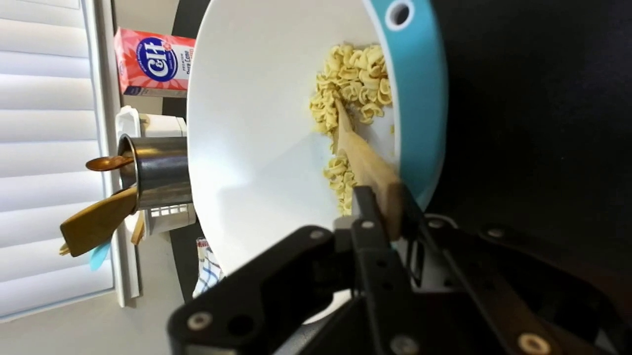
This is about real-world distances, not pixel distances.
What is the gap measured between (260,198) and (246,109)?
0.342 ft

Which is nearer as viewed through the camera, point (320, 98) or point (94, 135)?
point (320, 98)

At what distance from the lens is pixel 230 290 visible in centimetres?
9.6

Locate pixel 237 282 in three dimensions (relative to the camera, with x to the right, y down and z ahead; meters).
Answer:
(-0.022, 0.029, 0.099)

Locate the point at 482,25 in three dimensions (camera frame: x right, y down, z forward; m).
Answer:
(0.136, -0.127, 0.300)

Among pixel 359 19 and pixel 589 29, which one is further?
pixel 359 19

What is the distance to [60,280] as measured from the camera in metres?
0.915

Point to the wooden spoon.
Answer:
(363,155)

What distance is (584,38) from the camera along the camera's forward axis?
24.7cm

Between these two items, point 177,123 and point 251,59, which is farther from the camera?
point 177,123

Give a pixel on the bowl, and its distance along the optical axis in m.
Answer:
[252,108], 0.413 m

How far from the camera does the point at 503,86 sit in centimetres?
29.1

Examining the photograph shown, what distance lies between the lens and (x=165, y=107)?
0.945m

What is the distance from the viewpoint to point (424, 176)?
7.23 inches

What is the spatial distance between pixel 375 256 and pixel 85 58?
109.0 centimetres

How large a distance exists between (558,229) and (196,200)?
0.353m

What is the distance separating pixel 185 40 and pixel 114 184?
51.2cm

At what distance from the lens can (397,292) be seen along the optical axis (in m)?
0.087

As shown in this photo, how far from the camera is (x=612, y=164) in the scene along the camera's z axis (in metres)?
0.241
